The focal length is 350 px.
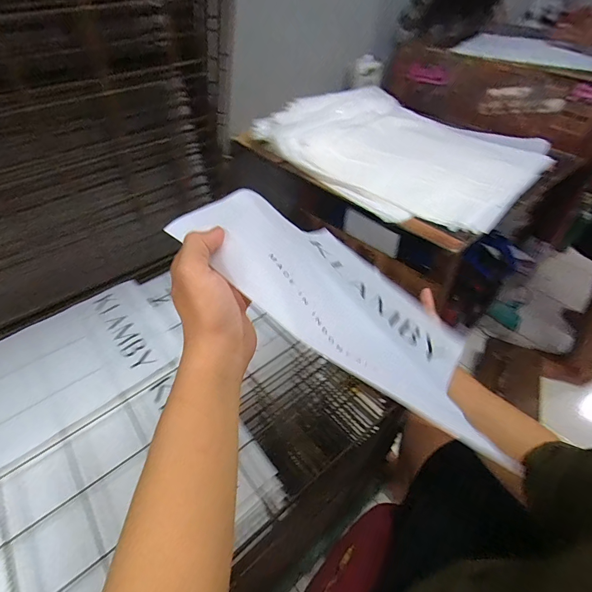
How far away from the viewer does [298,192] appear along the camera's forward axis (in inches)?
39.94

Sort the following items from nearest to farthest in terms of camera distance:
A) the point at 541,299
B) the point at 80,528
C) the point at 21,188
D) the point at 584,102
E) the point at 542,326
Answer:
the point at 80,528, the point at 21,188, the point at 584,102, the point at 542,326, the point at 541,299

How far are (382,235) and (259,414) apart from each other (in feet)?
1.929

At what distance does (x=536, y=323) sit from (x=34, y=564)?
1646 mm

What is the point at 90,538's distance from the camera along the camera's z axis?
0.475m

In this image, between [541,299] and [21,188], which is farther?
[541,299]

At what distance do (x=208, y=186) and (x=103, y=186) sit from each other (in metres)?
0.268

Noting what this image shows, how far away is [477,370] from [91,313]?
3.970 ft

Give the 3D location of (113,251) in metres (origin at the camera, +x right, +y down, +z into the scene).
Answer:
(-0.425, -0.103, 0.809)

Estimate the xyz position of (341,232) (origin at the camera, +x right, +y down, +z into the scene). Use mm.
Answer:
(140, -197, 1080)

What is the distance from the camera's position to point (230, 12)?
528 millimetres

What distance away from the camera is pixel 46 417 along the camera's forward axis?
0.591 metres

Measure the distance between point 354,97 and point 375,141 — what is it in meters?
0.230

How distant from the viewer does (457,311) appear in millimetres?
1277

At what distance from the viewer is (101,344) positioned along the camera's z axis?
698 mm

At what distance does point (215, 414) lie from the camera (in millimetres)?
236

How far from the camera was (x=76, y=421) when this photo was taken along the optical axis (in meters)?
0.587

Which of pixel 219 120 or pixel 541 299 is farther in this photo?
pixel 541 299

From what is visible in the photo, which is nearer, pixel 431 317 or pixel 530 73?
pixel 431 317

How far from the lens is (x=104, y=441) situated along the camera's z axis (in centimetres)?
56.3

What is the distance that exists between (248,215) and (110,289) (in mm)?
666

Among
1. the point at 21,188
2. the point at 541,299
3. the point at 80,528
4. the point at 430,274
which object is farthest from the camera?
the point at 541,299

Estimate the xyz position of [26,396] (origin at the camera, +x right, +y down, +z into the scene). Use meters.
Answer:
(-0.481, 0.179, 0.620)
